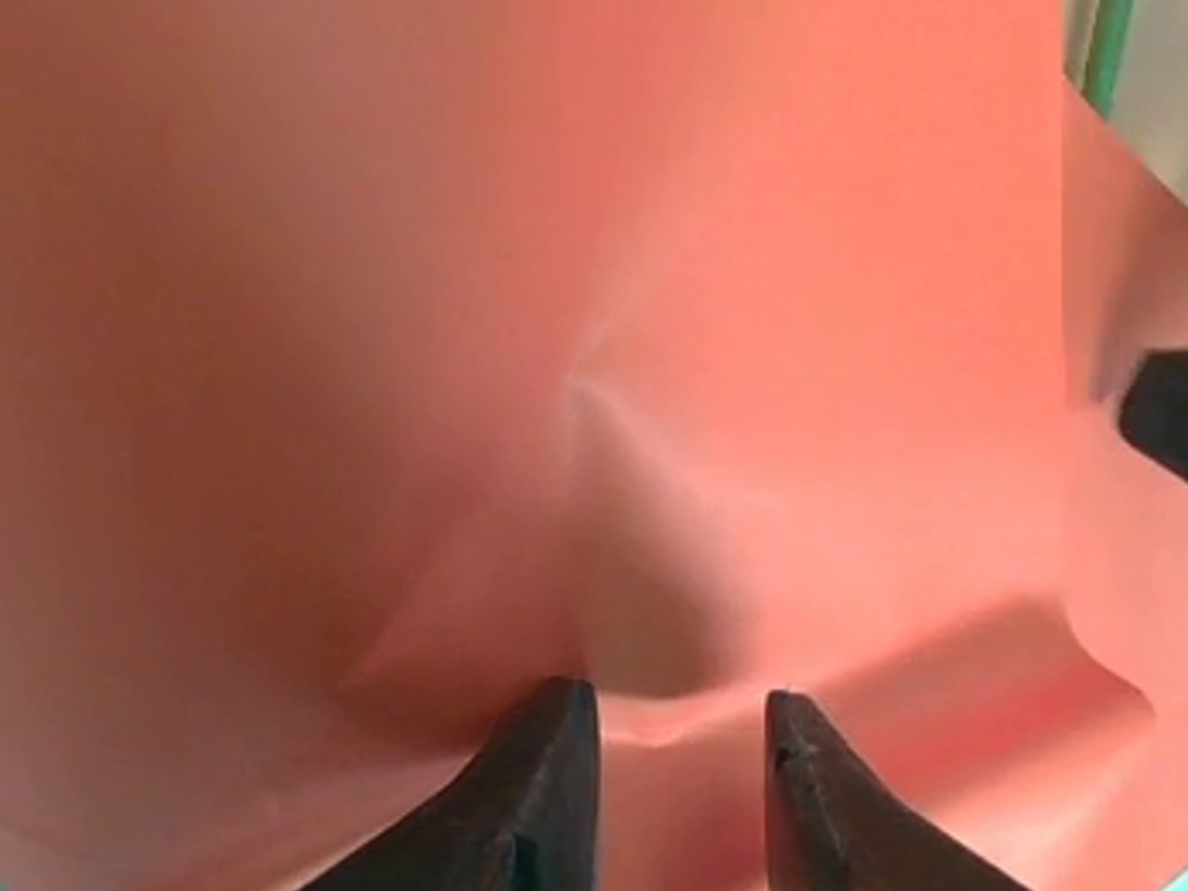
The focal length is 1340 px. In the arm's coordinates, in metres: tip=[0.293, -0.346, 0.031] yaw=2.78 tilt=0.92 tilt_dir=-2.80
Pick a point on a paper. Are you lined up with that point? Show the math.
Paper: at (271, 233)
Going straight down, the gripper lands at: (648, 697)
Offset right in the image ≈ -0.039 m
Offset up in the image ≈ 0.055 m
Image right, in the arm's axes = (cos(yaw), sin(yaw)) = (cos(2.78), sin(2.78)) = (-0.935, 0.354)
Image up, in the arm's axes = (-sin(yaw), cos(yaw)) = (-0.354, -0.935)
Move = offset right * image right + offset up * image up = -0.039 * (-0.935, 0.354) + 0.055 * (-0.354, -0.935) = (0.017, -0.065) m
Target = tip + move = (0.293, -0.346) + (0.017, -0.065) = (0.310, -0.411) m
Length of the move = sqrt(0.017^2 + (-0.065)^2) = 0.067 m
Lined up (within 0.02 m)? 0.067 >= 0.02, so no
